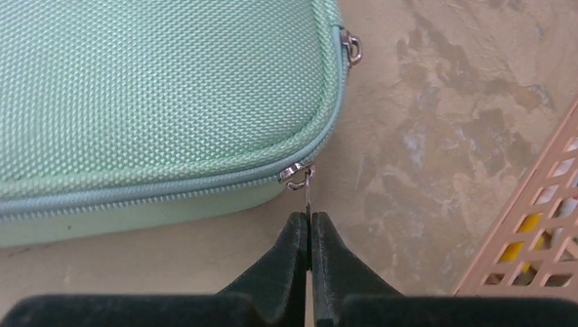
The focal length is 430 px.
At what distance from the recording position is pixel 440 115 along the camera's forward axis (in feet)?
0.82

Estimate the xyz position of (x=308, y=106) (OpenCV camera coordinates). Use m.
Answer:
(0.006, -0.018, 0.134)

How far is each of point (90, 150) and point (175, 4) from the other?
0.05 metres

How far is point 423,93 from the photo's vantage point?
0.25 m

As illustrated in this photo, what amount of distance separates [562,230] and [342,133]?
118 millimetres

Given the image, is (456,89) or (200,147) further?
(456,89)

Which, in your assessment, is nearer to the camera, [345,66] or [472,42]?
[345,66]

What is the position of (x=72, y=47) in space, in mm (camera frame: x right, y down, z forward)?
(-62, -34, 127)

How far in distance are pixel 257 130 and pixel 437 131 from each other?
0.15 metres

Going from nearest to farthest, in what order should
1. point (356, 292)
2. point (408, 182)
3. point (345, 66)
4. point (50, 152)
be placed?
point (356, 292) → point (50, 152) → point (345, 66) → point (408, 182)

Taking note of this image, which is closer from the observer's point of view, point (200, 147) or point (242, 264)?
point (200, 147)

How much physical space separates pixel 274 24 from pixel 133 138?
5.8 centimetres

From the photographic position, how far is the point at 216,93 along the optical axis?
0.422ft

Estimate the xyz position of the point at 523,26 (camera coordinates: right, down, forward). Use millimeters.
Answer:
(159, -93, 279)

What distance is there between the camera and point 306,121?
13.3 centimetres

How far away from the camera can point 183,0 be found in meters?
0.14

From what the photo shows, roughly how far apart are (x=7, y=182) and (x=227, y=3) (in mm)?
81

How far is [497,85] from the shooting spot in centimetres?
26.3

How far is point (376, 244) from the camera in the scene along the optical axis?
22.3 centimetres

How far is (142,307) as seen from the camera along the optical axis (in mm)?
34

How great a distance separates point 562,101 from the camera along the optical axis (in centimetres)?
27.0

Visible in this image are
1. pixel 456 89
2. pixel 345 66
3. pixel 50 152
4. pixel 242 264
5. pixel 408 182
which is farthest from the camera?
pixel 456 89

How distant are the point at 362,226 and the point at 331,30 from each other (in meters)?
0.12
